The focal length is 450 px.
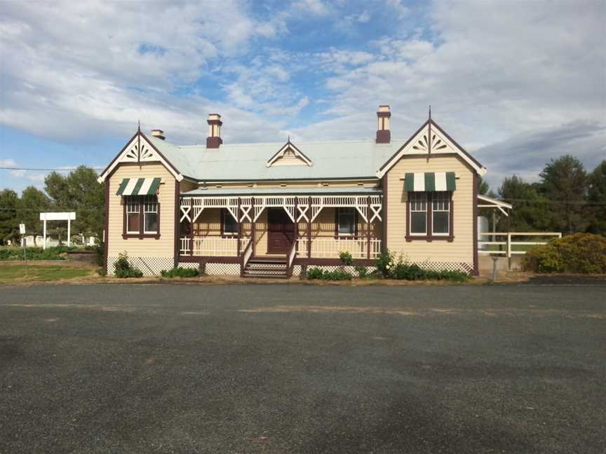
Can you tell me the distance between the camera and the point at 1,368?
255 inches

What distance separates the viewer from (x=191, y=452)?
3.97m

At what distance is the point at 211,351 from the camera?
7.22 metres

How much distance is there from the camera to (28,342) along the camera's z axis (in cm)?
800

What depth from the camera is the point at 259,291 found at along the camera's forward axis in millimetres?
14930

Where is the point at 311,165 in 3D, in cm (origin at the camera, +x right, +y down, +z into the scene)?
(43, -304, 2231)

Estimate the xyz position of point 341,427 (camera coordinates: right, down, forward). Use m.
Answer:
(0.38, 1.97, 4.42)

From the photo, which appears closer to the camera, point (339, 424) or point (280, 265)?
point (339, 424)

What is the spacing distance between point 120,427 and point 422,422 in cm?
302

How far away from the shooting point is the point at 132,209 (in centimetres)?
2133

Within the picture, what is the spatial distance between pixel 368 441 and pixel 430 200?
15.5 metres

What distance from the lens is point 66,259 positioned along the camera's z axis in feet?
91.7

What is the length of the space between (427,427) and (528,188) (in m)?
69.1

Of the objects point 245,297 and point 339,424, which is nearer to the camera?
point 339,424

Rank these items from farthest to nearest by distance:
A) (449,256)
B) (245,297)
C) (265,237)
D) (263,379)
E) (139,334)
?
(265,237), (449,256), (245,297), (139,334), (263,379)

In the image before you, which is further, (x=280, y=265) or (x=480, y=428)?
(x=280, y=265)

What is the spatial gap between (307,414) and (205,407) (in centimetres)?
114

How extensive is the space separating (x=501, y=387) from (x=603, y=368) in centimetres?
186

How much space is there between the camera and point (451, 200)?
1836 cm

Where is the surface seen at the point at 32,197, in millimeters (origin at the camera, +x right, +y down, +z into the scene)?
(-34694, -3825, 57812)

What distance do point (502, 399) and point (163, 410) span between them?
12.4 ft

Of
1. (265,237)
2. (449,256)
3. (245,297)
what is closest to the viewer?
(245,297)

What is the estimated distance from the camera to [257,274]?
19.5 m
